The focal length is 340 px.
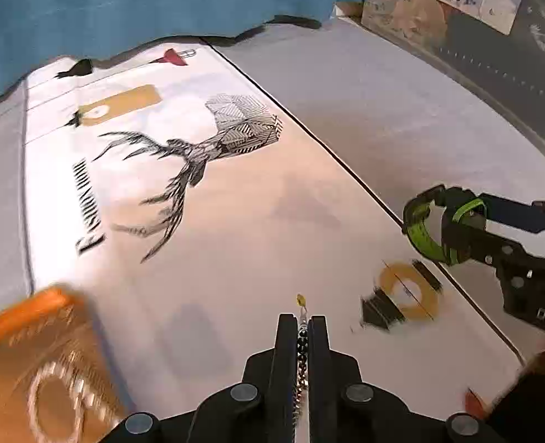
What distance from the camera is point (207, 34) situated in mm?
493

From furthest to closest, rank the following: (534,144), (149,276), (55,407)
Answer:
(534,144), (149,276), (55,407)

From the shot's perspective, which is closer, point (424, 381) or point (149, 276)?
point (424, 381)

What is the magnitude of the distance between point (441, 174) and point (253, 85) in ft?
0.89

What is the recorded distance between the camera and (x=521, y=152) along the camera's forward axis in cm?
40.0

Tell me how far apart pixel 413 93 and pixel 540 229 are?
1.176ft

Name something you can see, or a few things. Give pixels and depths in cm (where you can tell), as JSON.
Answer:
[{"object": "bench", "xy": [389, 93], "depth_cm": 46.0}, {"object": "watch", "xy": [438, 228]}, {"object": "orange tray", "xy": [0, 404]}, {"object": "thin beaded bracelet", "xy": [302, 348]}]

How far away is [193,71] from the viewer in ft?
1.50

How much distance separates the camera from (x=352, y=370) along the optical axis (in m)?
0.08

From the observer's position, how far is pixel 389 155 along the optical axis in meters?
0.37

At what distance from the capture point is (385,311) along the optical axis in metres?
0.25

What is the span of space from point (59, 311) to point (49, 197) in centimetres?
13.5

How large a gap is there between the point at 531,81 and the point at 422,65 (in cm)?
21.3

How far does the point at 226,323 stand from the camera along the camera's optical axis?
0.23 meters

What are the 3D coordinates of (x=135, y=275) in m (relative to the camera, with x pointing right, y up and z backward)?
(-0.109, -0.041, -0.252)

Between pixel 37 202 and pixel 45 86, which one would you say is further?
pixel 45 86

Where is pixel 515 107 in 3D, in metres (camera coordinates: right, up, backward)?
(0.386, 0.190, -0.426)

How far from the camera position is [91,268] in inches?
9.94
